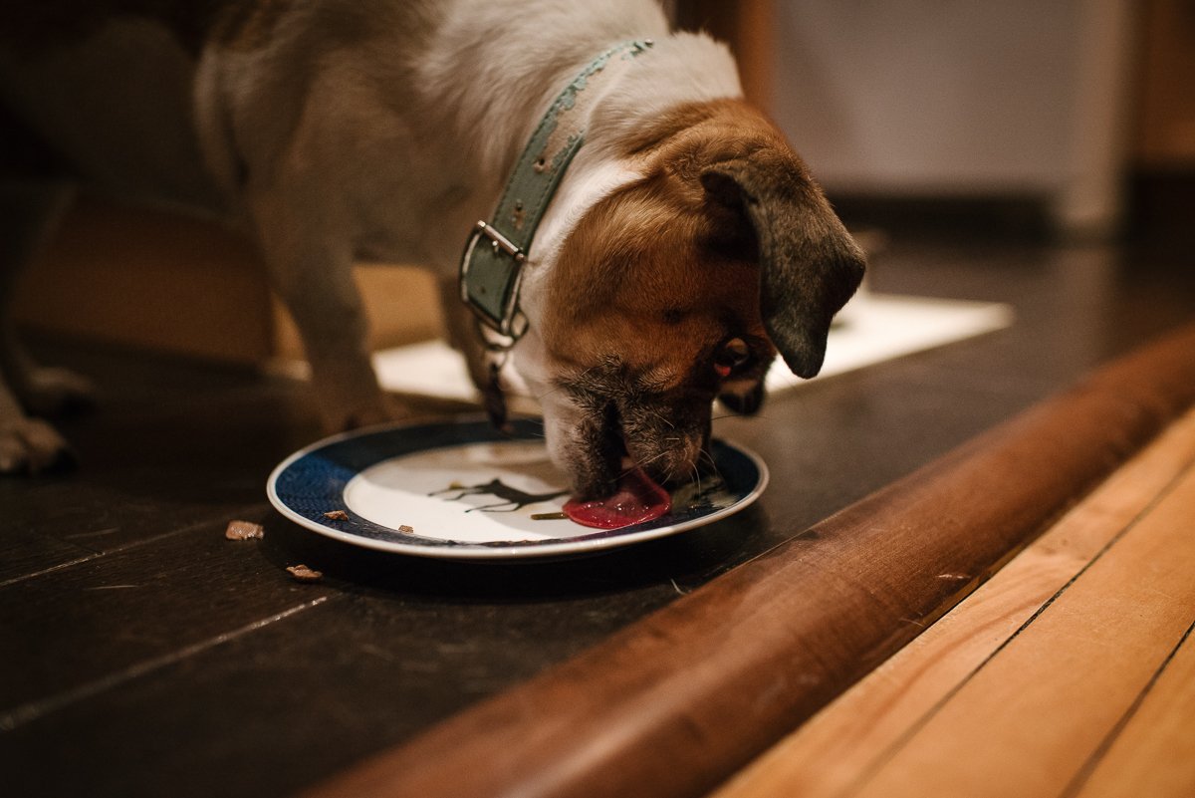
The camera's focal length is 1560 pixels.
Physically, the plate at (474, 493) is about 20 centimetres in length.
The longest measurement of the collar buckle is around 5 centimetres.
